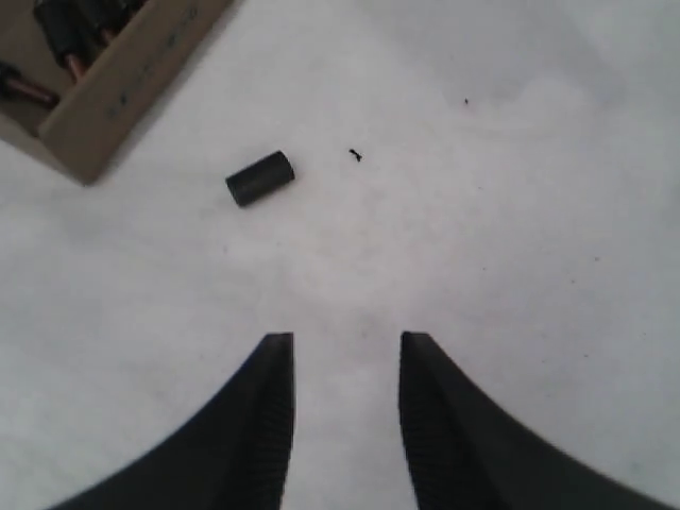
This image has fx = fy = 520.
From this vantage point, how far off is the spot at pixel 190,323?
25 cm
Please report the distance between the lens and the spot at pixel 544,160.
29 cm
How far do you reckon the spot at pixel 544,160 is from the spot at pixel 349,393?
16 cm
